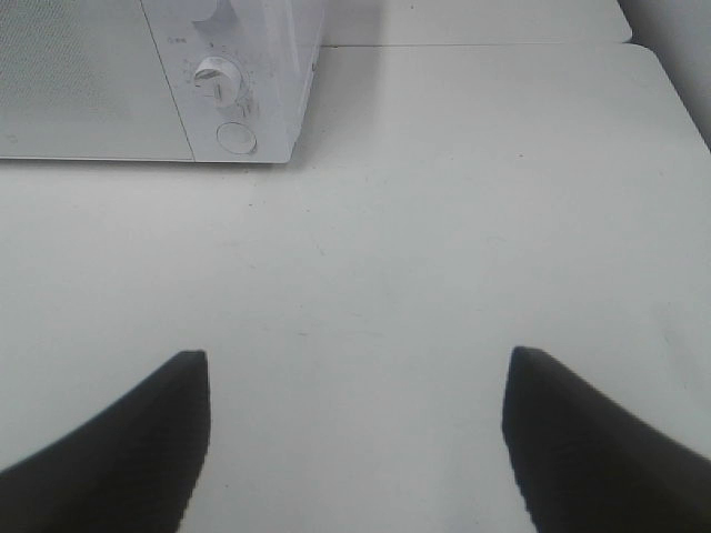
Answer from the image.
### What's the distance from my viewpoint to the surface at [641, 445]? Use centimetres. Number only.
8.0

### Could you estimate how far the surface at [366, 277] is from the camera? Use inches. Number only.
17.7

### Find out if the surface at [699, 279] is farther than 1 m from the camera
no

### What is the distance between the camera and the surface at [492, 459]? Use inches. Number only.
13.6

